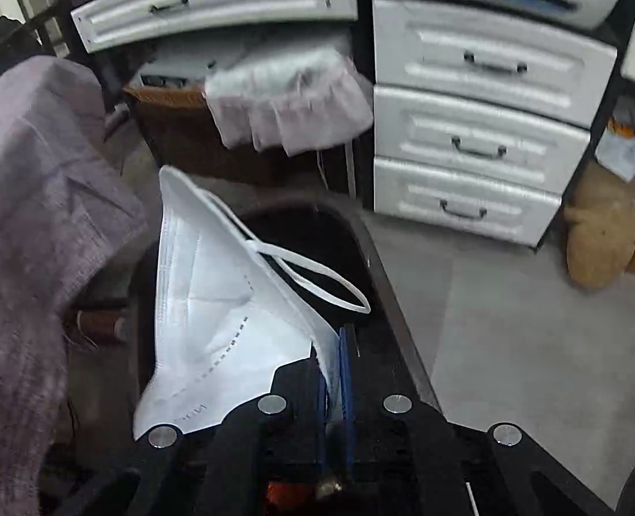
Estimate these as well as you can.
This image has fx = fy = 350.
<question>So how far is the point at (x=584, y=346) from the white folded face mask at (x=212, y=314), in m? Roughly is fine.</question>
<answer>Best guess: 0.88 m.</answer>
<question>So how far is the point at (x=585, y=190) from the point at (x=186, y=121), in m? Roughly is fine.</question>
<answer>Best guess: 1.07 m.</answer>
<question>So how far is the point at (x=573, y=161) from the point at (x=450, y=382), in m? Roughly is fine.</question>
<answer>Best guess: 0.53 m.</answer>
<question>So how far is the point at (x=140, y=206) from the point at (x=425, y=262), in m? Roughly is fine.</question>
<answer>Best guess: 0.72 m.</answer>
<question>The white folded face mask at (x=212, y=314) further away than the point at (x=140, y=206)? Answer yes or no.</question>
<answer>No.</answer>
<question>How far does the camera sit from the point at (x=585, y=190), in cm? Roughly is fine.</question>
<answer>Roughly 65 cm.</answer>
